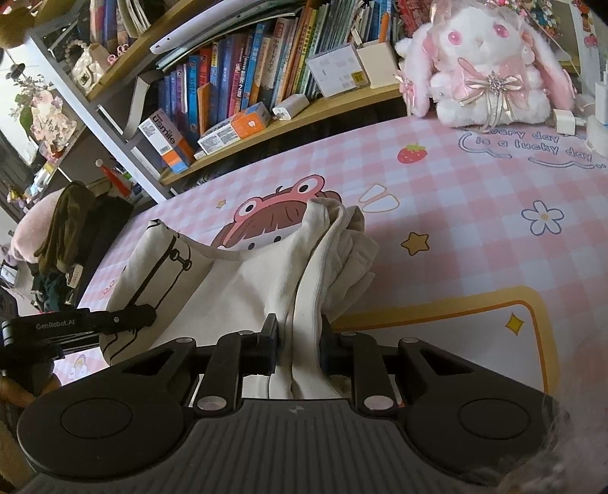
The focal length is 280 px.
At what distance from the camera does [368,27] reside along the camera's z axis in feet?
1.11

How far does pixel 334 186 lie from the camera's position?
1.097ft

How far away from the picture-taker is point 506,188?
21.0 centimetres

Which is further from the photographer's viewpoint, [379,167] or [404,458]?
[379,167]

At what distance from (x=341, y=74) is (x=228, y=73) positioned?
0.694 feet

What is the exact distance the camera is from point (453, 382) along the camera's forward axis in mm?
57

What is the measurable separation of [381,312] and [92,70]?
66.1 centimetres

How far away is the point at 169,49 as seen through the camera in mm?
349

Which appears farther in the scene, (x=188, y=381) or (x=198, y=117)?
(x=198, y=117)

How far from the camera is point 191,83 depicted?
1.547 feet

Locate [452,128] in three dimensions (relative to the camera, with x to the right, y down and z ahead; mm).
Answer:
(204, -160, 298)

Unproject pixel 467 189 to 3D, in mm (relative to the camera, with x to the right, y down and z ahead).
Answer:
(168, -61, 234)

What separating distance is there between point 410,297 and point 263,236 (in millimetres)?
193

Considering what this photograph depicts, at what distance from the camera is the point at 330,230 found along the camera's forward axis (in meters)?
0.15

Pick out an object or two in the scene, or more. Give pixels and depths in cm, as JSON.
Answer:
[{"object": "white-and-pink plush rabbit", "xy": [486, 68], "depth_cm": 21.1}]

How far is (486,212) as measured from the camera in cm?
20.8

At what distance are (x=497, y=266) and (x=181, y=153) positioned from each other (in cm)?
58.1

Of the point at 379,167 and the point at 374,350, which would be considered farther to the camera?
the point at 379,167
